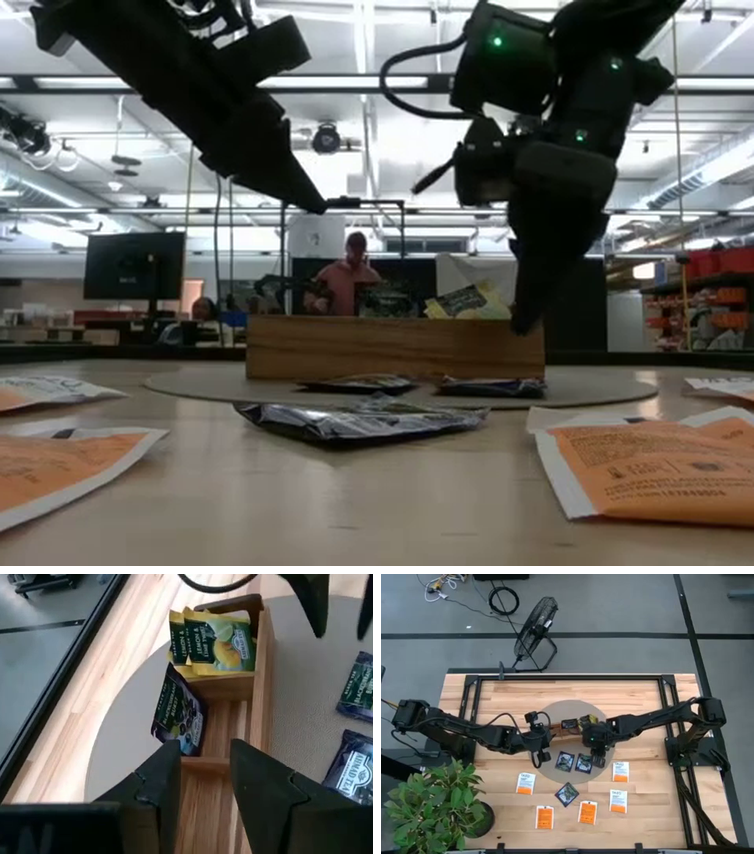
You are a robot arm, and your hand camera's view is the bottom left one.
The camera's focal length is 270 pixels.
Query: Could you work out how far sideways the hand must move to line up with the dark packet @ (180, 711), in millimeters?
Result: left by 12 mm
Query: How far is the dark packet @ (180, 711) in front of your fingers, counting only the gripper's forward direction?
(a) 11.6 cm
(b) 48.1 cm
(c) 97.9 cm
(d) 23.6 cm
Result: a
